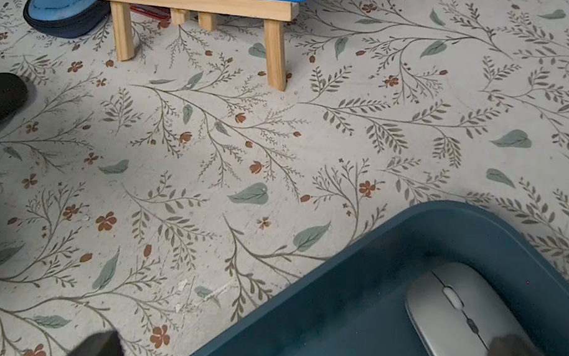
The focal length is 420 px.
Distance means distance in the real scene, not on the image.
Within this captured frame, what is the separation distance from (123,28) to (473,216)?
374 mm

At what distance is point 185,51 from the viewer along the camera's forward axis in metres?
0.457

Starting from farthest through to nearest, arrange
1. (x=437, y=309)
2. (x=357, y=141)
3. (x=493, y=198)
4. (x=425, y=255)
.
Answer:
(x=357, y=141), (x=493, y=198), (x=425, y=255), (x=437, y=309)

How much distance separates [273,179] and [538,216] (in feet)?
0.685

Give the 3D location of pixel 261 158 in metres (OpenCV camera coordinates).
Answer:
(-0.020, -0.018, 0.373)

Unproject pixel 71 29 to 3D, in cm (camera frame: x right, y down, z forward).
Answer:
(-24.2, -16.0, 47.5)

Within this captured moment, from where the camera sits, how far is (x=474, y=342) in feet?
0.833

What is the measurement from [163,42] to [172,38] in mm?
10

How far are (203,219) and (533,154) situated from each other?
0.276 metres

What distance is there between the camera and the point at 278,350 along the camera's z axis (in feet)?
0.924

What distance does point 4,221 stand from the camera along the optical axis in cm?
38.1

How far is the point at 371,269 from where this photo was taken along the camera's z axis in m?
0.276

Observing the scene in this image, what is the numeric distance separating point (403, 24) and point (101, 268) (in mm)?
357

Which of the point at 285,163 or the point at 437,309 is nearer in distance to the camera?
the point at 437,309

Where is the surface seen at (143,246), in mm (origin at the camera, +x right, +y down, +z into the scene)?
(-110, 48, 348)

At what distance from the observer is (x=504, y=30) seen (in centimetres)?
40.6

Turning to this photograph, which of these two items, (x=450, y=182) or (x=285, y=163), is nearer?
(x=450, y=182)

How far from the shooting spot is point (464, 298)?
0.268 m

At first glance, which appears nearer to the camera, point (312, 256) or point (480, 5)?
point (312, 256)

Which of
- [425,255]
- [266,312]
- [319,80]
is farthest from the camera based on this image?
[319,80]

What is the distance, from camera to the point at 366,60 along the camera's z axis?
41.2 centimetres

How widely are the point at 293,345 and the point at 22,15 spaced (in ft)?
1.551

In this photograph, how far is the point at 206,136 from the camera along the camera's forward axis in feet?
1.290
